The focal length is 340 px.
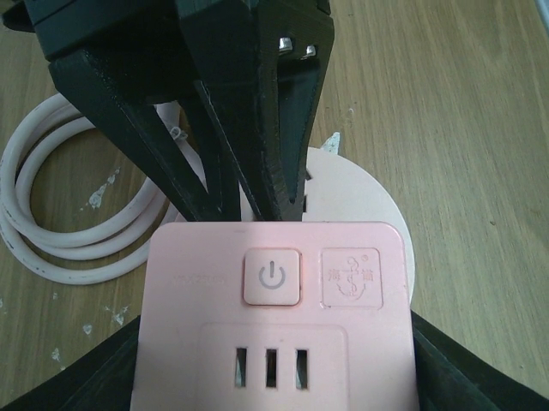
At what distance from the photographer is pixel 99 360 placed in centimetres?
6.5

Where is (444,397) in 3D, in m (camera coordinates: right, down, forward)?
(0.034, 0.037, 0.066)

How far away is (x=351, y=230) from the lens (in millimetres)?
75

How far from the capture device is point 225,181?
13.7 centimetres

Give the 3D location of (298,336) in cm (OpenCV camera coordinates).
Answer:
(0.5, 2.6, 7.0)

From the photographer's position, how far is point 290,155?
0.118 meters

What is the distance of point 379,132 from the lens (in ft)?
0.591

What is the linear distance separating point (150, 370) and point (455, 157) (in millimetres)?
169

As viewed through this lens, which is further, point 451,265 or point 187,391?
point 451,265

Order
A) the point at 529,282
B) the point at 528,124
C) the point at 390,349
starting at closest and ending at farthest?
the point at 390,349, the point at 529,282, the point at 528,124

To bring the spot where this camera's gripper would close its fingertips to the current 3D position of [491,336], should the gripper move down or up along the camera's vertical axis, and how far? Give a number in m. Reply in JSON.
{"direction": "down", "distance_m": 0.022}

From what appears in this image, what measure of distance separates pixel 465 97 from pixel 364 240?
0.154 m

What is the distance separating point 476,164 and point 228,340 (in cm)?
15.9

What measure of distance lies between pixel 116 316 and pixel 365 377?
13.5 centimetres

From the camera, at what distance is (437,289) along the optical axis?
0.504ft

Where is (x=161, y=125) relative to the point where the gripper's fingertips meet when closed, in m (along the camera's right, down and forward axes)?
(-0.037, -0.061, 0.013)

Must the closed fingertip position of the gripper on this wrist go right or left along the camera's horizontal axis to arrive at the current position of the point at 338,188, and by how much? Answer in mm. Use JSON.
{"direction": "right", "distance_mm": 26}

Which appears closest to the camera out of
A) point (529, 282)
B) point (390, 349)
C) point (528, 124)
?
point (390, 349)

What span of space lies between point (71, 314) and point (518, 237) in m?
0.218

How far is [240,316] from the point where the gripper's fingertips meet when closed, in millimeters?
27

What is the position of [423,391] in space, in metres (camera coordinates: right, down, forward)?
(0.033, 0.040, 0.073)

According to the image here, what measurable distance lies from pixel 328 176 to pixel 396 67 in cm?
9.8

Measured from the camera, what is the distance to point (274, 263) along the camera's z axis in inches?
2.89

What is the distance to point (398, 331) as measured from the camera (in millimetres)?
68

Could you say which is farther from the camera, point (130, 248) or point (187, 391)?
point (130, 248)

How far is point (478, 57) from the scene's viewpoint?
0.190 metres

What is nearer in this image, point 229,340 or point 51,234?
point 229,340
